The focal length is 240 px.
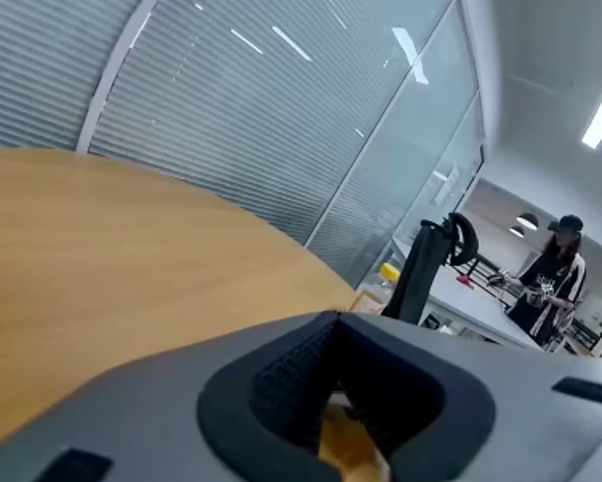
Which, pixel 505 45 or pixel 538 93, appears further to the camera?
pixel 538 93

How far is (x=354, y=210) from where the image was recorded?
1.491 m

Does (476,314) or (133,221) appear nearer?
(133,221)

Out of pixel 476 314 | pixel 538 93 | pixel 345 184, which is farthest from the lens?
pixel 538 93

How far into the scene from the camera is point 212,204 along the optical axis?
0.732m

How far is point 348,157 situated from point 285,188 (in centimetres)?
37.9

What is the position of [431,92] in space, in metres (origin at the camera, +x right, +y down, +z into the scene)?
(0.828, -0.944, 1.217)

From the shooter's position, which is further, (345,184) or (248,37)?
(345,184)

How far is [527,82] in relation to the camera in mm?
1769

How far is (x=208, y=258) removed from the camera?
50.0cm

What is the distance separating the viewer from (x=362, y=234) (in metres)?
1.753

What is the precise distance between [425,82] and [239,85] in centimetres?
113.4

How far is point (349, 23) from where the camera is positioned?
0.694 metres

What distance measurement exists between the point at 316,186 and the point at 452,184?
2.160 metres

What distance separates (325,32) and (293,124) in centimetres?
37.6

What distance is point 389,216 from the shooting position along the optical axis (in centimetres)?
187.1

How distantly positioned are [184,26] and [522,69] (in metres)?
3.528

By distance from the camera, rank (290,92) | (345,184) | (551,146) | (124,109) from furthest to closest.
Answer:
1. (551,146)
2. (345,184)
3. (290,92)
4. (124,109)

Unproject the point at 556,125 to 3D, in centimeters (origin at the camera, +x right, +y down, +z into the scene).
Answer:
(346.3, -143.8, 196.0)

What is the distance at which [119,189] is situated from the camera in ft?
1.674

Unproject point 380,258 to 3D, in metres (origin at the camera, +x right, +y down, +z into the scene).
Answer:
(0.758, 0.185, 2.271)

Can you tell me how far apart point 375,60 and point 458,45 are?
34.56 inches

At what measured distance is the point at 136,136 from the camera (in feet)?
2.025
